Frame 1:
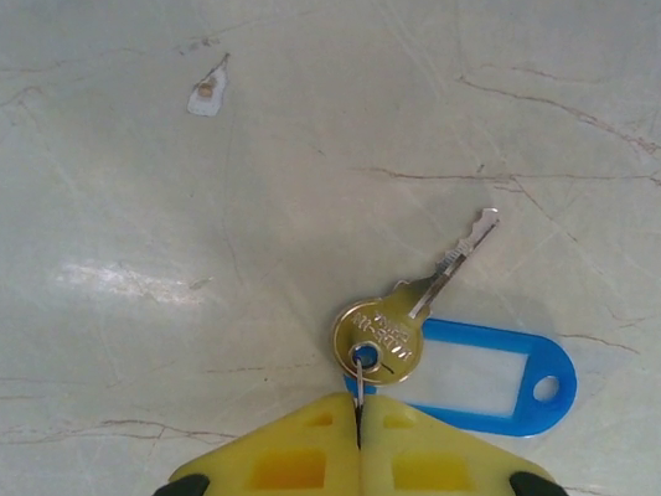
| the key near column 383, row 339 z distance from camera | 0.097 metres |
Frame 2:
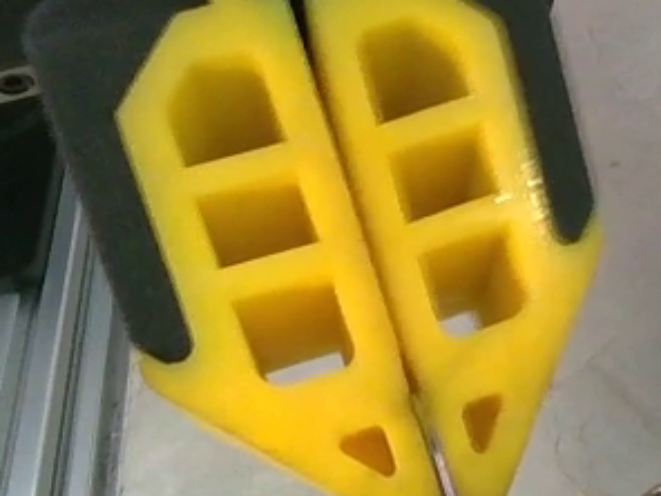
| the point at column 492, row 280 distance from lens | 0.100 metres |
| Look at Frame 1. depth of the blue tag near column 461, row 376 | 0.102 metres |
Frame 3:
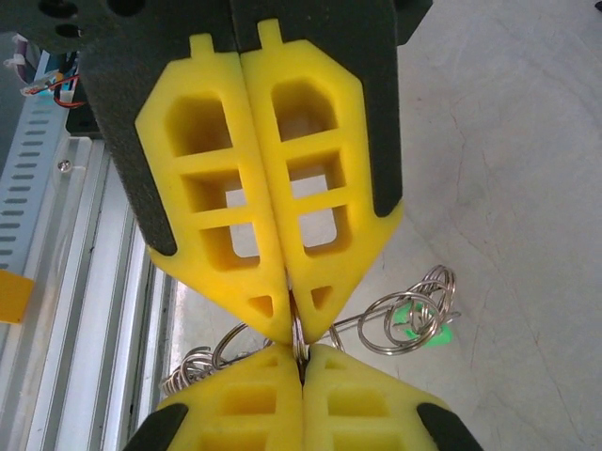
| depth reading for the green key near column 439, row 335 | 0.252 metres |
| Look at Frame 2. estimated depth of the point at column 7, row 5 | 0.113 metres |
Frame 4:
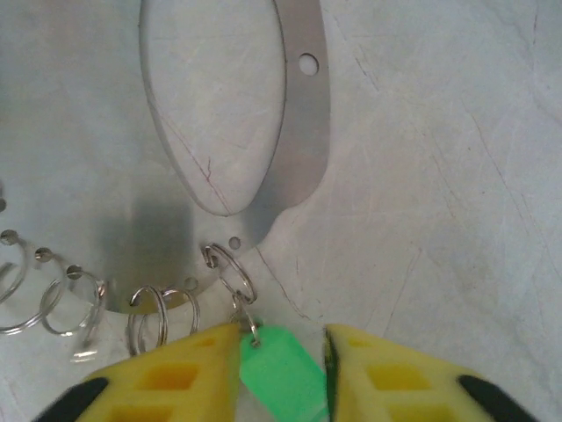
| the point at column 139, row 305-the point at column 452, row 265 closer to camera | The point at column 139, row 305 |
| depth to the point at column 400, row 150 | 0.146 metres |
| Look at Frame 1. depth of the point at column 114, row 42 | 0.082 metres |
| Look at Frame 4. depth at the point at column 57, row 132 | 0.105 metres |
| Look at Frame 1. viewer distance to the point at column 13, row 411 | 0.104 metres |
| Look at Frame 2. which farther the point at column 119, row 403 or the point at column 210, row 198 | The point at column 119, row 403 |
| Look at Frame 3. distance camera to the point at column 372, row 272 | 0.272 metres |
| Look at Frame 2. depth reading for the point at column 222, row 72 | 0.092 metres |
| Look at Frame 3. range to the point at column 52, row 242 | 0.283 metres |
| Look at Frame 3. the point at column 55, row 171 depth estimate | 0.305 metres |
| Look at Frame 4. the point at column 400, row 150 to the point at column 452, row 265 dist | 0.055 metres |
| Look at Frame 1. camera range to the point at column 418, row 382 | 0.102 metres |
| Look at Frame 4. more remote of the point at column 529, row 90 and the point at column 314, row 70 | The point at column 529, row 90 |
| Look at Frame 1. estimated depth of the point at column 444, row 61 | 0.083 metres |
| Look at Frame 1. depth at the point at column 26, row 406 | 0.103 metres |
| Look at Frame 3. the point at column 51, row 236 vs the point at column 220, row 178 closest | The point at column 220, row 178 |
